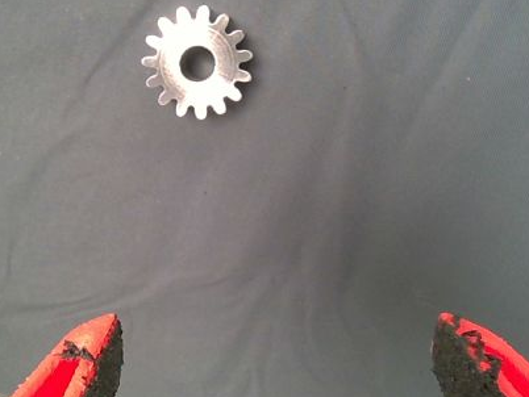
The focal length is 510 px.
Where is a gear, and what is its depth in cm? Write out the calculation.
Pixel: (184, 34)
Endpoints: (174, 98), (227, 17)
Span in the image = sqrt((227 - 174)^2 + (98 - 17)^2) = 97 px
Physical span: about 4.6 cm
Depth = focal length * physical span / span in the image = 510 * 4.6 / 97 = 24.2 cm
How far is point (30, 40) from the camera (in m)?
0.251
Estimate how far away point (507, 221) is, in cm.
27.2
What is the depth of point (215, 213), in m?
0.277
